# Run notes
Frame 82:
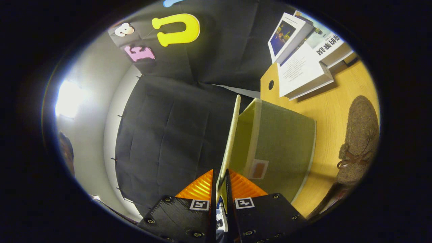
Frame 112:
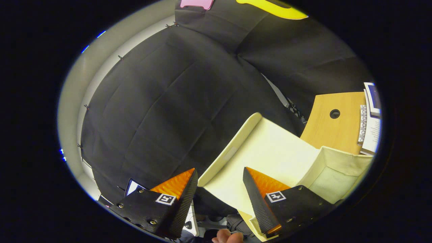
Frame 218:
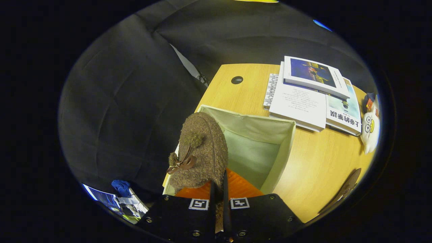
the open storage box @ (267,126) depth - 8 inches
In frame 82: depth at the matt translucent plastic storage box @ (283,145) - 7 inches
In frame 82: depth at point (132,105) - 39 inches
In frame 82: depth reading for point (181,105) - 39 inches
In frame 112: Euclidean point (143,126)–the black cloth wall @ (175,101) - 12 inches
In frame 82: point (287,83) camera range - 9 inches
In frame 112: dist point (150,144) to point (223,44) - 38 inches
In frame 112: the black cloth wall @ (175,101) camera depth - 25 inches
